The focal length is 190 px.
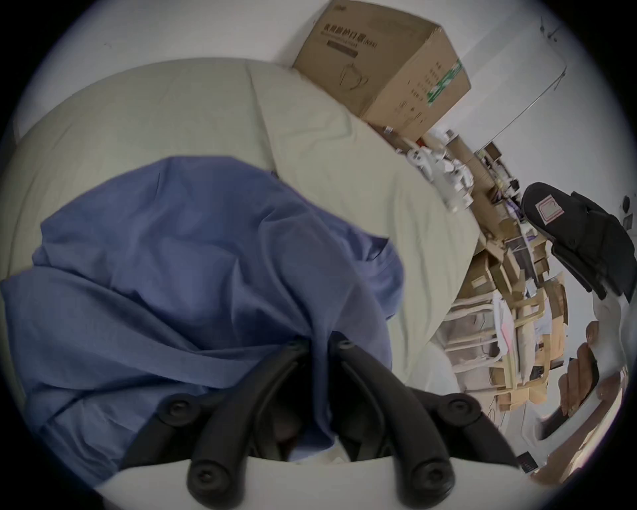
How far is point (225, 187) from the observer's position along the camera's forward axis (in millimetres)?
164

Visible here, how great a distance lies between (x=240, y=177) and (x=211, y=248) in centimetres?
8.0

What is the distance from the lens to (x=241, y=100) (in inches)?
11.45

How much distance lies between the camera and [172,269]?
0.124 m

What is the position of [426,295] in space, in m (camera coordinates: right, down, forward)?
(0.179, 0.066, 0.278)

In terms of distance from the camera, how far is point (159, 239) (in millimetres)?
128

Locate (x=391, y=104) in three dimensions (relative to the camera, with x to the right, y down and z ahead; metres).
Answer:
(0.266, -0.556, 0.514)

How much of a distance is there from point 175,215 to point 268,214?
9.1cm

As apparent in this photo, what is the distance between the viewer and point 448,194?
1.782 ft

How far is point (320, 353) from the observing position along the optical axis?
9.3 cm

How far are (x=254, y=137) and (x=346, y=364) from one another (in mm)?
319

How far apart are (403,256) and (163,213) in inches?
12.73

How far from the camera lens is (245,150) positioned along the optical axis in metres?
0.232

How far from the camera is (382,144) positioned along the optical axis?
497 mm

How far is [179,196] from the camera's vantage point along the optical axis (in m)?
0.145

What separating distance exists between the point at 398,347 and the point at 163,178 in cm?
33.8

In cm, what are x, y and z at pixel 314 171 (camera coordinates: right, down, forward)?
(-0.7, -13.1, 27.6)

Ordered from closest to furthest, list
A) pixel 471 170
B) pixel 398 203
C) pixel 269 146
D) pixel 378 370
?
1. pixel 378 370
2. pixel 269 146
3. pixel 398 203
4. pixel 471 170

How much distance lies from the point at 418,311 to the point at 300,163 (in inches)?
11.40

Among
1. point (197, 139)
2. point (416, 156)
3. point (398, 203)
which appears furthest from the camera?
point (416, 156)

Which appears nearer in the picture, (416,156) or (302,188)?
(302,188)

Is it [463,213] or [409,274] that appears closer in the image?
[409,274]

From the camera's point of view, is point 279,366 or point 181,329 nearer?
point 279,366
